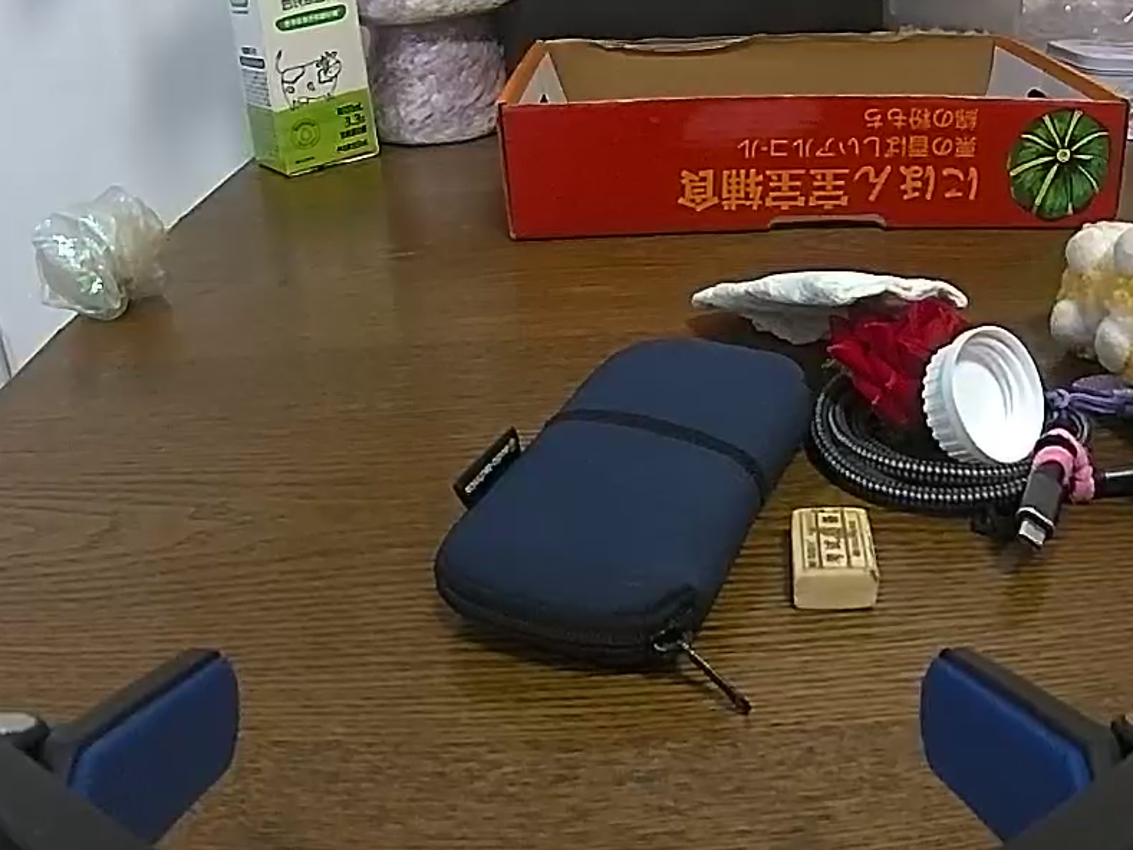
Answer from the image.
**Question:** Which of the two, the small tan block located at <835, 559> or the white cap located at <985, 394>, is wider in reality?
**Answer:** white cap

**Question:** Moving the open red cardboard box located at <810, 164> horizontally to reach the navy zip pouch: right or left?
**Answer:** left

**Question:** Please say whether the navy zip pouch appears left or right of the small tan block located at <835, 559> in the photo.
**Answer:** left

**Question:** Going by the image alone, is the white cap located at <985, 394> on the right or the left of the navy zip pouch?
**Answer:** right

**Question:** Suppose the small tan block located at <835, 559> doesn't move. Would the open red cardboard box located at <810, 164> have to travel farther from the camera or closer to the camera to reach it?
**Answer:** closer

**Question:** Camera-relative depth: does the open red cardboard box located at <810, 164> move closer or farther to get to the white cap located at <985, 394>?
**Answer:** closer

